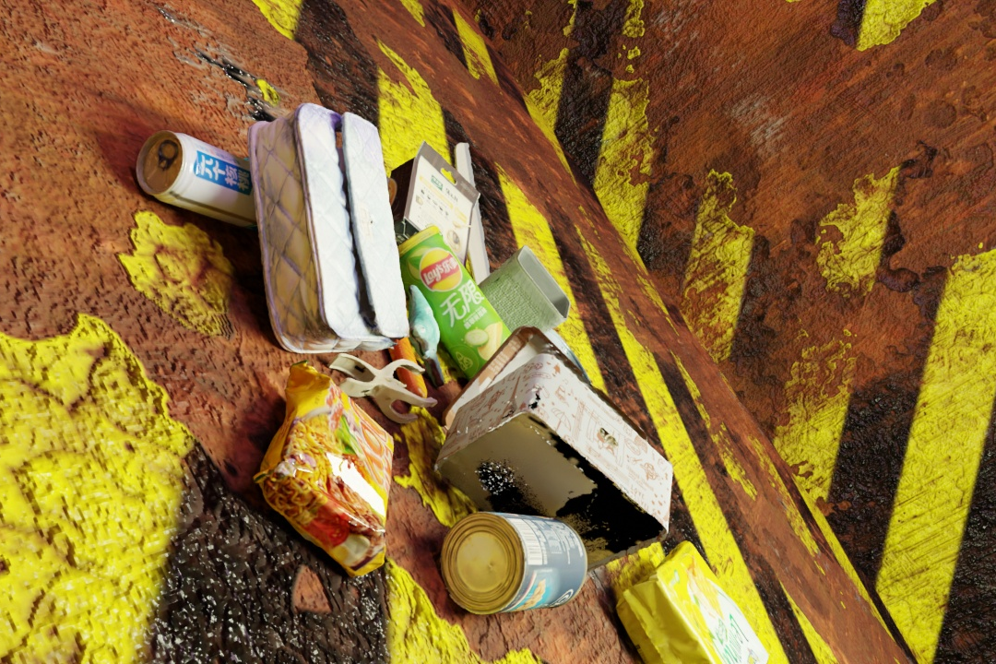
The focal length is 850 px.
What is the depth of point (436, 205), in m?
1.004
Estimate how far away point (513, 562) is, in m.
0.629
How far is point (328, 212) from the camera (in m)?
0.651
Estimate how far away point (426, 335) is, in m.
0.835
